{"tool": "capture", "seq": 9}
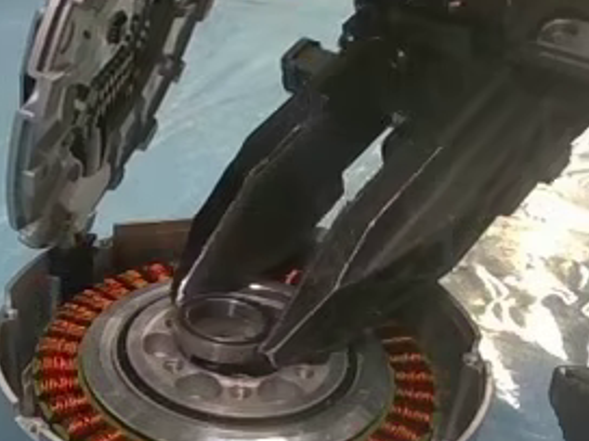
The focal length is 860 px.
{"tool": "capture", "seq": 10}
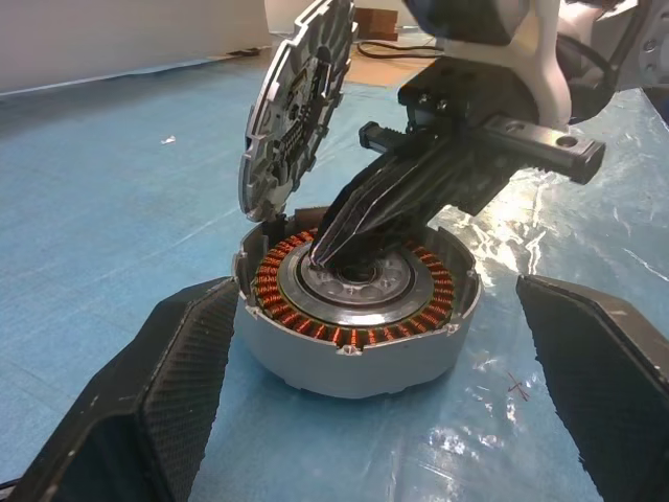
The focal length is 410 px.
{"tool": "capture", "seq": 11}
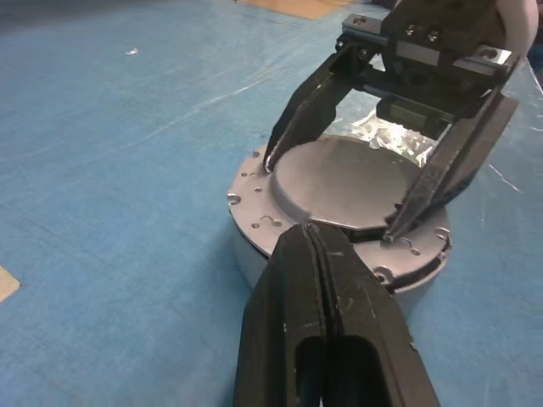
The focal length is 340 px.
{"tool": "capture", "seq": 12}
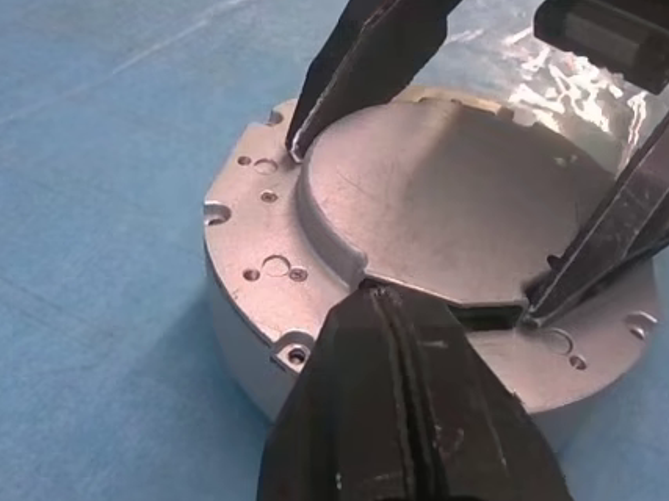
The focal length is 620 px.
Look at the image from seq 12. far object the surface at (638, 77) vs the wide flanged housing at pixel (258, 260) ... surface at (638, 77)
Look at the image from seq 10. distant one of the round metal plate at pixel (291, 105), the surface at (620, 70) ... surface at (620, 70)
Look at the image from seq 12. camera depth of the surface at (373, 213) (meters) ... 0.12
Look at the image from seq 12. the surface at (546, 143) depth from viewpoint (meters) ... 0.13
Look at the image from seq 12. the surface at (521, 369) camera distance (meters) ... 0.10
